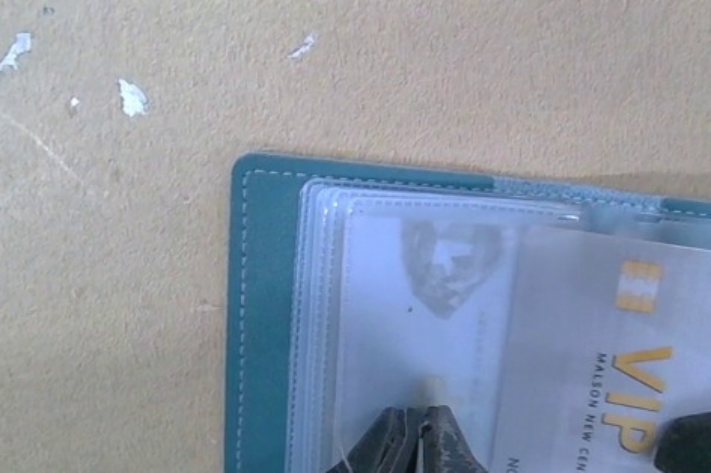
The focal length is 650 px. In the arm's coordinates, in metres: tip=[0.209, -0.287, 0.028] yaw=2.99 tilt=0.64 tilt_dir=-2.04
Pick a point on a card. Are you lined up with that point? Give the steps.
Card: at (636, 312)
Going straight down, the gripper lands at: (405, 395)
Offset right in the image ≈ 0.051 m
Offset up in the image ≈ 0.025 m
Image right, in the arm's axes = (cos(yaw), sin(yaw)) = (cos(2.99), sin(2.99)) = (-0.989, 0.151)
Image up, in the arm's axes = (-sin(yaw), cos(yaw)) = (-0.151, -0.989)
Move = offset right × image right + offset up × image up = 0.051 × (-0.989, 0.151) + 0.025 × (-0.151, -0.989) = (-0.054, -0.017) m
New position = tip + move = (0.209, -0.287) + (-0.054, -0.017) = (0.155, -0.304) m
Distance to move = √((-0.054)² + (-0.017)²) = 0.057 m
Lined up (within 0.02 m)? 0.057 ≥ 0.02, so no
